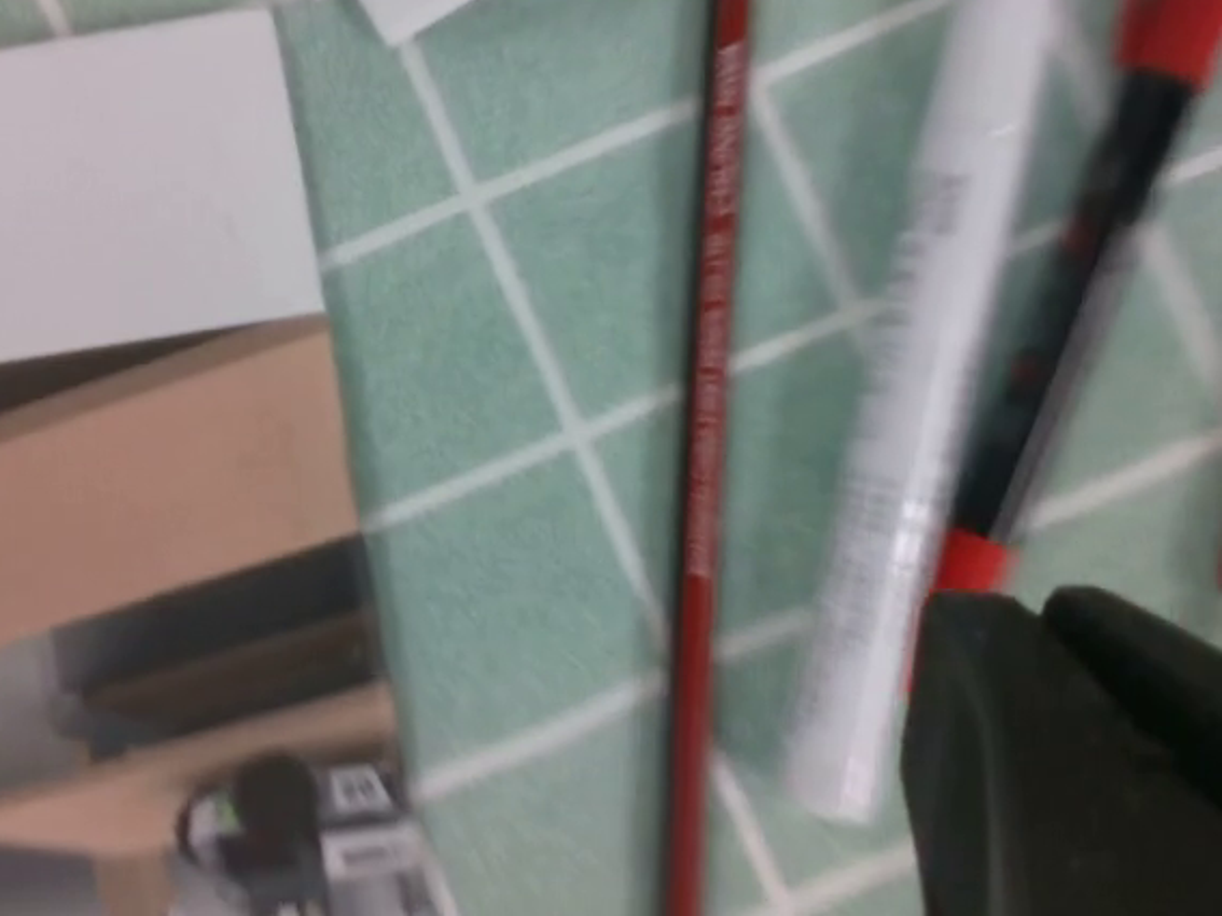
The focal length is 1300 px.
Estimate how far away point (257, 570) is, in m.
0.193
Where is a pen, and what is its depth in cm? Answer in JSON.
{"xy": [979, 123], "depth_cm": 18.8}
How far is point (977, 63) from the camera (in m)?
0.190
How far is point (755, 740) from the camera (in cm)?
19.5
